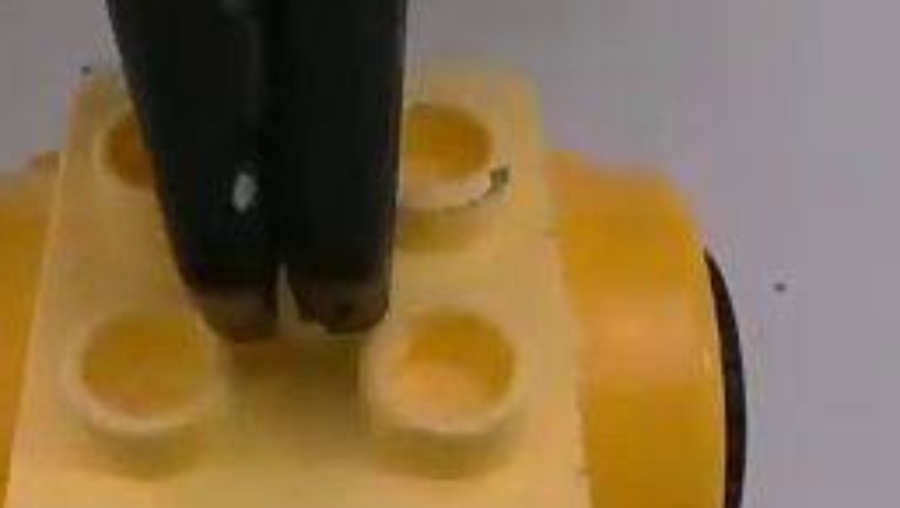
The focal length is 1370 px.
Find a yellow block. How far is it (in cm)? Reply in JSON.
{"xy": [306, 499], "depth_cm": 7.3}
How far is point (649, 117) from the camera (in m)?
0.146
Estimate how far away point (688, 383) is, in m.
0.089
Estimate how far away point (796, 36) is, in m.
0.154
